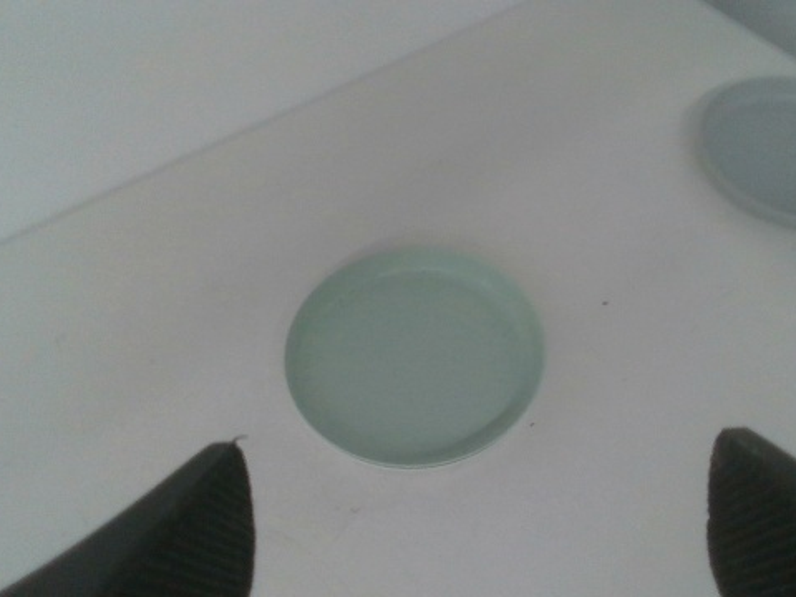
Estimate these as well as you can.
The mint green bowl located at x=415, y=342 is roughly 18.5 cm across.
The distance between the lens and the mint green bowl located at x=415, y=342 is 55.3 cm.
